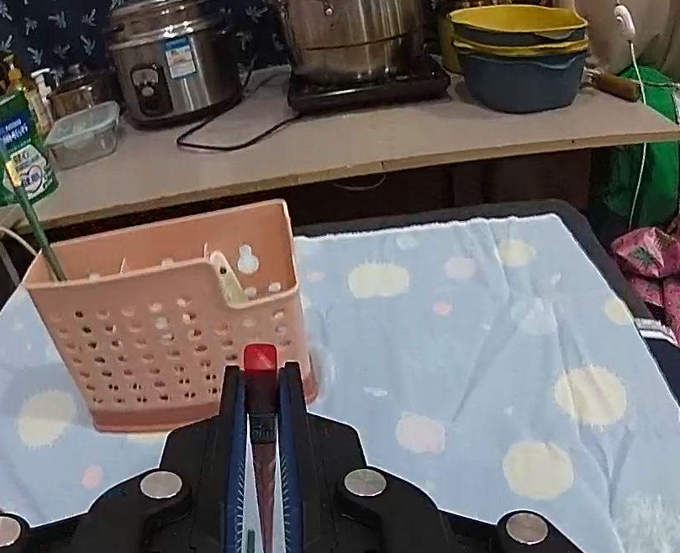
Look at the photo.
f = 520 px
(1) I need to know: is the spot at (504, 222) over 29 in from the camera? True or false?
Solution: False
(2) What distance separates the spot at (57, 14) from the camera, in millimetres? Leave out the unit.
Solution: 1045
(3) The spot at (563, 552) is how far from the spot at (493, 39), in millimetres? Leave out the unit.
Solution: 770
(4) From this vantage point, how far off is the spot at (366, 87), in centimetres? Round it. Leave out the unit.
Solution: 83
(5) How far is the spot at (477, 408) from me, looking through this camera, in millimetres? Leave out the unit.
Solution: 367
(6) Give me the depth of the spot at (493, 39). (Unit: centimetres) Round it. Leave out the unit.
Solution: 70
